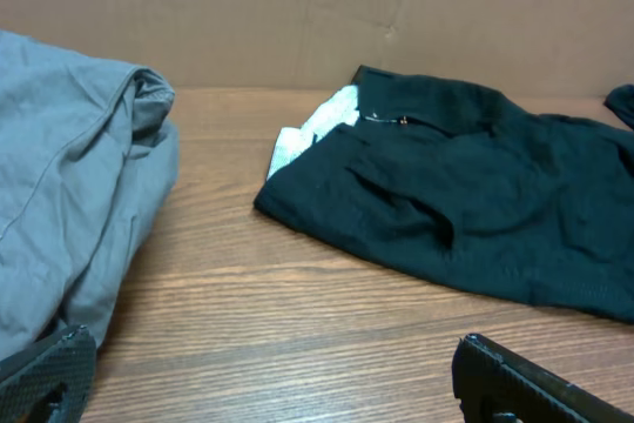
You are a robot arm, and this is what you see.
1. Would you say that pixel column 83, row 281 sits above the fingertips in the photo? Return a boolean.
True.
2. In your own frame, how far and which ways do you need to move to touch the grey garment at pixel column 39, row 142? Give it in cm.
The gripper-frame move from the fingertips to the grey garment is 12.9 cm to the left, 1.6 cm up and 12.9 cm forward.
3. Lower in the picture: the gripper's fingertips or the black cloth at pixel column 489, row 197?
In the picture, the gripper's fingertips appear lower than the black cloth at pixel column 489, row 197.
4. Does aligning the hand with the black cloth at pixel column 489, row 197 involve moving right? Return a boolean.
True
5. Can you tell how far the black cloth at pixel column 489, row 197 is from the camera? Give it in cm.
The camera sees the black cloth at pixel column 489, row 197 at a depth of 38.5 cm.
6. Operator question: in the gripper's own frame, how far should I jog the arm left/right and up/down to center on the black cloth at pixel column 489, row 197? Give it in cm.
To center the black cloth at pixel column 489, row 197 on the tool axis, the gripper moves 21.5 cm to the right and 8.4 cm down.
